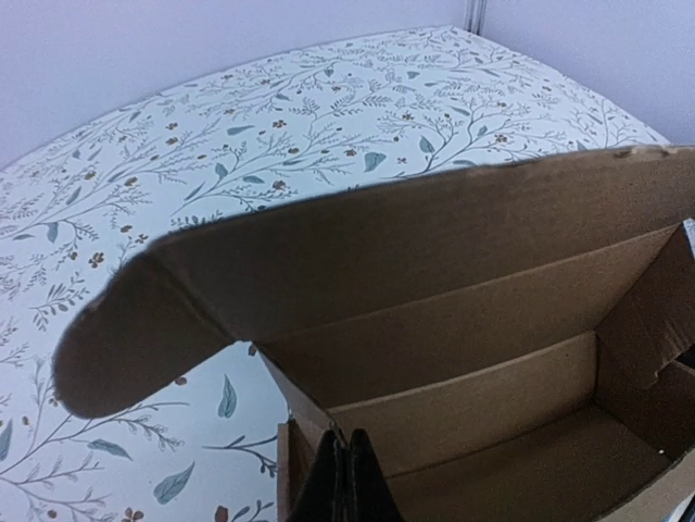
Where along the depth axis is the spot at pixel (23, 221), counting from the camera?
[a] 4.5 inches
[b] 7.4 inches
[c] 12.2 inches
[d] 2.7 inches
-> [c]
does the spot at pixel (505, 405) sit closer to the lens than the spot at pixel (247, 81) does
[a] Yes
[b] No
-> [a]
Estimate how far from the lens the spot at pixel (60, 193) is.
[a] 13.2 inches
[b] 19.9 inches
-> [a]
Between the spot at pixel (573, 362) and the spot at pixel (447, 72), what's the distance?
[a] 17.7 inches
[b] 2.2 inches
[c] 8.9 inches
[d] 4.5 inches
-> [a]
